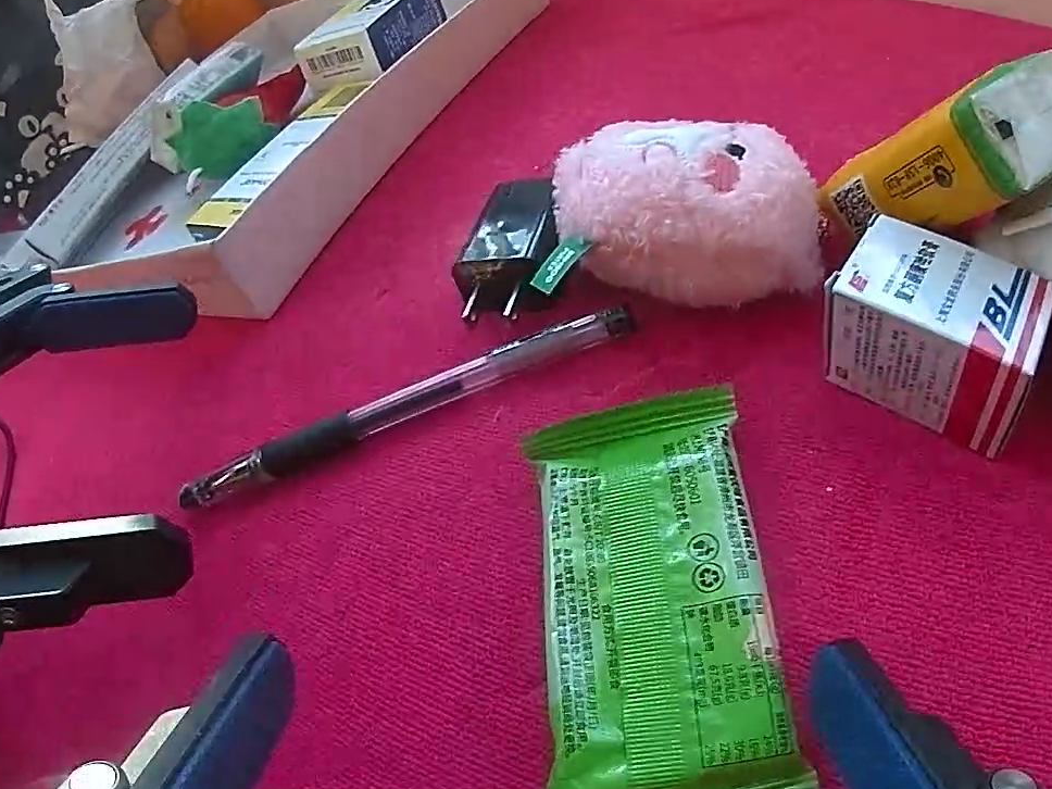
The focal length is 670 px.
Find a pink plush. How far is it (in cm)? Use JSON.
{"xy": [688, 211], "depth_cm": 15.1}
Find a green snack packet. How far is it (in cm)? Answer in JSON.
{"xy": [669, 716], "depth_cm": 11.4}
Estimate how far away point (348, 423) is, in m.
0.182
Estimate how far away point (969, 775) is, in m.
0.068
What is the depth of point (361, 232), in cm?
25.3
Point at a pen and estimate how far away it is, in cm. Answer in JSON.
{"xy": [284, 456], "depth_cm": 18.3}
